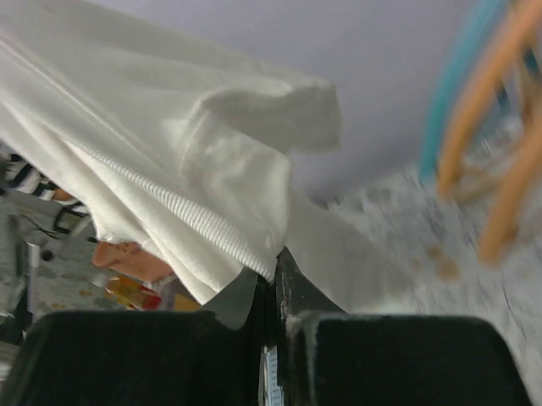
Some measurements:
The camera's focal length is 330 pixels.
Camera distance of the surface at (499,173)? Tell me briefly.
In camera coordinates, the surface at (499,173) has a depth of 574 mm.

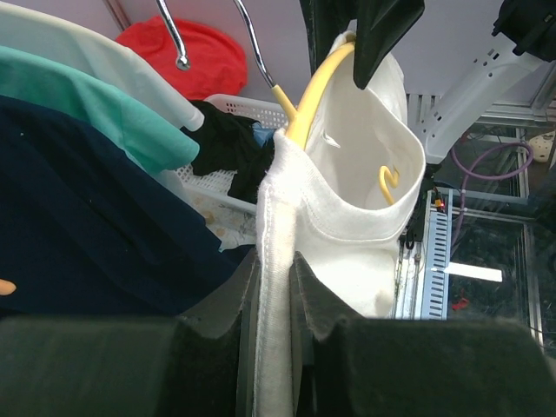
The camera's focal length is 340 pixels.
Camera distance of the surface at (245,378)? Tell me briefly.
In camera coordinates, the surface at (245,378) has a depth of 77 mm.

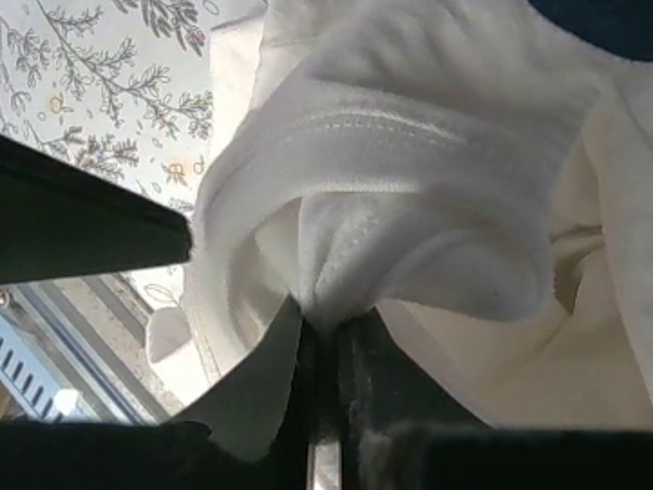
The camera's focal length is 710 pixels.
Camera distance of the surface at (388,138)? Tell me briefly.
In camera coordinates, the surface at (388,138) has a depth of 125 mm.

